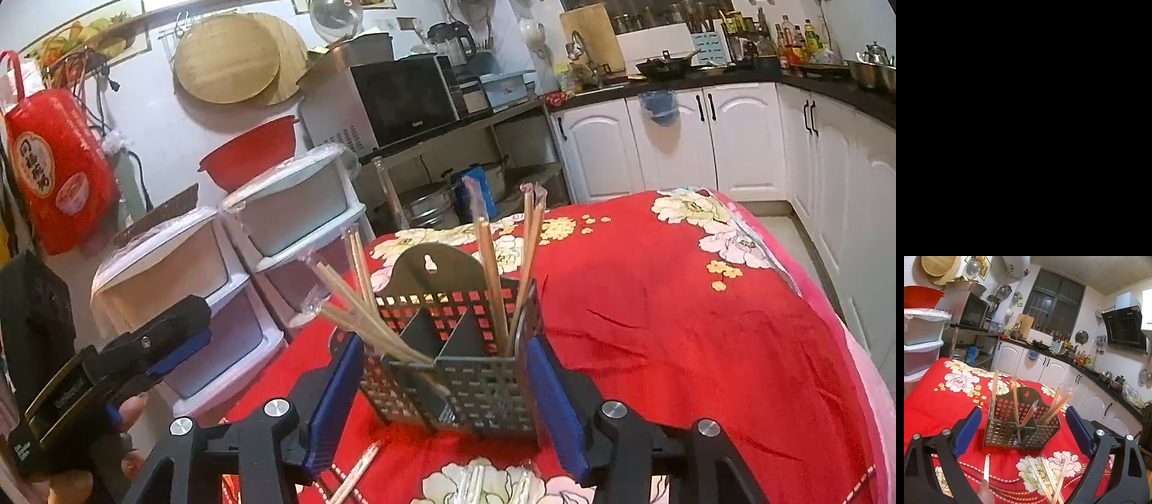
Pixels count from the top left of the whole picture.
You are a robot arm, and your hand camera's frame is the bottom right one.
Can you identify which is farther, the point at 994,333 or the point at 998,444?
the point at 994,333

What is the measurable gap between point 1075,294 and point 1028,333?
1.521 metres

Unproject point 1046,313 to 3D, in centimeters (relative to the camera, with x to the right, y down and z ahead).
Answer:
(41.0, -141.8, 223.1)

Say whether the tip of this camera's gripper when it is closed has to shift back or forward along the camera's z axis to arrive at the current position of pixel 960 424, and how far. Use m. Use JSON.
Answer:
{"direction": "back", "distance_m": 0.052}

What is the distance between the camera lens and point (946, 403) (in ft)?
1.037

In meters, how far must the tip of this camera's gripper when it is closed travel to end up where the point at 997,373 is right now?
0.163

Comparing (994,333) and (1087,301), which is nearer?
(994,333)

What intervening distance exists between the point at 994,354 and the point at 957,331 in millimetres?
1187

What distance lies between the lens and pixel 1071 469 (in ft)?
0.822

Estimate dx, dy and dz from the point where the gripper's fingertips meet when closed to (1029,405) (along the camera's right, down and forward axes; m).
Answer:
(0.011, 0.036, 0.179)

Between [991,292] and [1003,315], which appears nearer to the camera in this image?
[991,292]

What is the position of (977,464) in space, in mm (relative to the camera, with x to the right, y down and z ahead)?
(-109, 190, 194)

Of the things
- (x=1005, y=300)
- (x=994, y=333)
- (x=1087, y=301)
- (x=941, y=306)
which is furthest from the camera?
(x=1087, y=301)

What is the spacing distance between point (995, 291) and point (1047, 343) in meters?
1.413

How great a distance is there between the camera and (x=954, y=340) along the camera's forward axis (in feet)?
2.026

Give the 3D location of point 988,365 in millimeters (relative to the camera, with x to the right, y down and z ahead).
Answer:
(-641, -231, 1809)

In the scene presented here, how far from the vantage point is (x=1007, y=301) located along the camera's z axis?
174.6cm

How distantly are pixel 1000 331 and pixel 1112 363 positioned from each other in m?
2.038

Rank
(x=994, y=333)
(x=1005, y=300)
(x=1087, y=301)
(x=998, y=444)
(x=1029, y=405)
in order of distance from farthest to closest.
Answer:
(x=1087, y=301) → (x=1005, y=300) → (x=994, y=333) → (x=1029, y=405) → (x=998, y=444)

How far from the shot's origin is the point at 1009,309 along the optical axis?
1845mm

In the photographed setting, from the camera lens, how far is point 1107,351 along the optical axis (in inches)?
66.38

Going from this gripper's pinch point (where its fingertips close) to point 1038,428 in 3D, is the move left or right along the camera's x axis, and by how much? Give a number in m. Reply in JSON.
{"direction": "right", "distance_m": 0.031}

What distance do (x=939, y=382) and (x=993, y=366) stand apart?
1549 mm

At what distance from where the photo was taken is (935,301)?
378mm

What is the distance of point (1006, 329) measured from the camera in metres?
2.129

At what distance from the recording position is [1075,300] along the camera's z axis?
2049 mm

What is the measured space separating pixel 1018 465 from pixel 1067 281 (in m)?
3.142
